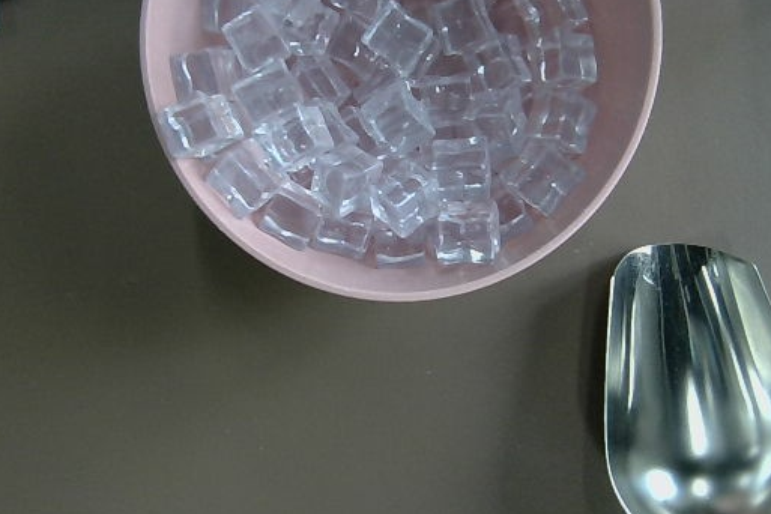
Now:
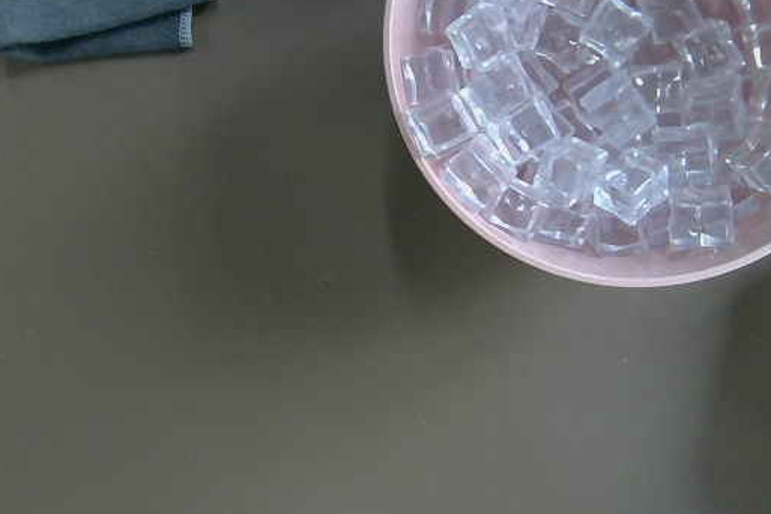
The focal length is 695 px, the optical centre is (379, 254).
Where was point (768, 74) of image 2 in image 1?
[550, 90]
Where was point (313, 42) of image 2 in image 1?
[123, 34]
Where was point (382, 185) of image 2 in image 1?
hidden
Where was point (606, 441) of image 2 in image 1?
[407, 451]
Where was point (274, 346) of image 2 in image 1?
[75, 347]
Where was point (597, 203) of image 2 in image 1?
[376, 213]
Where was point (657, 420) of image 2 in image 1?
[457, 431]
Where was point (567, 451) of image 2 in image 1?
[369, 461]
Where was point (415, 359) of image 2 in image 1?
[219, 365]
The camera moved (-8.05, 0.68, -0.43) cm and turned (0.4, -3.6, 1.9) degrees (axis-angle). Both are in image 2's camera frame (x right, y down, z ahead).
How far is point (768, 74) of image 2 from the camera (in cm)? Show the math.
Same point in image 1: (550, 90)
Lens distortion: small
With the camera's turn undone = (550, 90) rotated by (-0.4, 3.6, -1.9) degrees = (591, 86)
Disparity in x = 591 - 768 = -177 px
Pixels from centre = 591 - 379 = 212 px
Depth = (focal length * move right - pixels from centre * move ahead) / disparity = (695 * (-8.05) - 212 * (-0.43)) / (-177) = (-5594.75 - (-91.16)) / (-177) = -5503.59 / (-177) = 31.1 cm
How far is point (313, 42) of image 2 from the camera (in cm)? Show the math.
Same point in image 1: (123, 34)
Lens distortion: small
With the camera's turn undone = (123, 34) rotated by (-0.4, 3.6, -1.9) degrees = (165, 52)
Disparity in x = 165 - 313 = -148 px
Pixels from centre = 165 - 379 = -214 px
Depth = (focal length * move right - pixels from centre * move ahead) / disparity = (695 * (-8.05) - (-214) * (-0.43)) / (-148) = (-5594.75 - 92.02) / (-148) = -5686.77 / (-148) = 38.4 cm
